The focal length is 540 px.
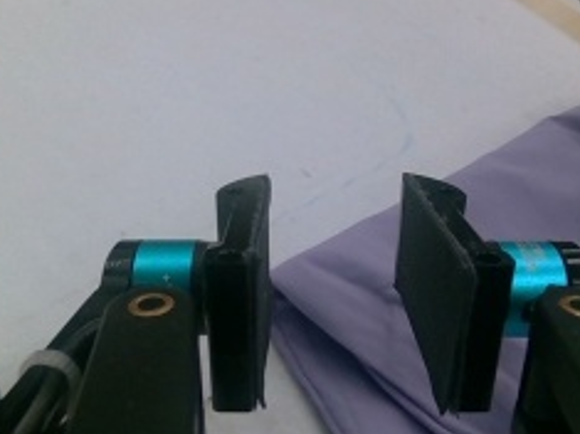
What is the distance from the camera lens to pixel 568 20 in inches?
16.16

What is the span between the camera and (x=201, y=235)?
182 mm

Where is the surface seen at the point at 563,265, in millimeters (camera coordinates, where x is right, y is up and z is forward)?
(41, -7, 80)

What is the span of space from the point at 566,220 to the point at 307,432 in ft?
0.46

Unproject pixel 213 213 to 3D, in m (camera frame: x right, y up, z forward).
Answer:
(-0.027, 0.001, 0.190)

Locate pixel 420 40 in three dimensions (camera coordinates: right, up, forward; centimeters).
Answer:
(7.6, 10.3, 31.2)

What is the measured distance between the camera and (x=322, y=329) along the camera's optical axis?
15.9 centimetres

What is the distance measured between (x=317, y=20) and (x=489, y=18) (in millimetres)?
137

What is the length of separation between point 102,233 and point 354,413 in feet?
0.32

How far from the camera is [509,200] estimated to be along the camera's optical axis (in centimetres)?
21.6

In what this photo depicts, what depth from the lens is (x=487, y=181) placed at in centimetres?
21.9

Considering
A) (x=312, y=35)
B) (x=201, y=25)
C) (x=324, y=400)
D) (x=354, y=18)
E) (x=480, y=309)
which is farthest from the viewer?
(x=354, y=18)

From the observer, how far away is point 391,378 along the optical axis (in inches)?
6.14

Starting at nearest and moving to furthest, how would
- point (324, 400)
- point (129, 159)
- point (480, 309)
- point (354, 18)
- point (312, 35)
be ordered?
point (480, 309) → point (324, 400) → point (129, 159) → point (312, 35) → point (354, 18)

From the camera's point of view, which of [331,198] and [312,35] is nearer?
[331,198]

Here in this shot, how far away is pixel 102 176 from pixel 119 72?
60mm

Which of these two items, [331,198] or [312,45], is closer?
[331,198]

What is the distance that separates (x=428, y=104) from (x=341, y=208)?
0.10 meters

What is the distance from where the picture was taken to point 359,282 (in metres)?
0.17

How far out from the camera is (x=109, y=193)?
0.18 m

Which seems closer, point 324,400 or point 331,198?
point 324,400

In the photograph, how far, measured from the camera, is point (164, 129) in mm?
211

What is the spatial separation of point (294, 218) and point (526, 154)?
112mm
